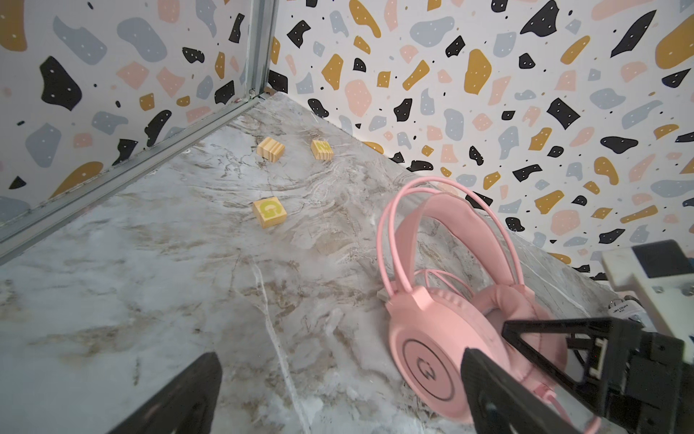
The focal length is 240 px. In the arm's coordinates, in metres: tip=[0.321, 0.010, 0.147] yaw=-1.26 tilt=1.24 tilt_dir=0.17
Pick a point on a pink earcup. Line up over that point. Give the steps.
Pink earcup: at (432, 349)
Going straight down, the gripper lands at: (273, 420)
Gap right in the picture ~ 0.104 m
Gap up in the picture ~ 0.037 m
Picture right, in the arm's axes = (cos(yaw), sin(yaw)) = (cos(-1.26), sin(-1.26)) = (0.306, -0.952)
Picture up, in the arm's axes = (-sin(yaw), cos(yaw)) = (0.952, 0.306)
Move = gap right * picture right + gap up * picture up = 0.104 * (0.306, -0.952) + 0.037 * (0.952, 0.306) = (0.067, -0.088) m
New position = tip + move = (0.321, 0.010) + (0.067, -0.088) = (0.388, -0.078) m
Length of the move = sqrt(0.067**2 + (-0.088)**2) = 0.111 m
Lined up to begin with (within 0.02 m)? 0.111 >= 0.02, so no
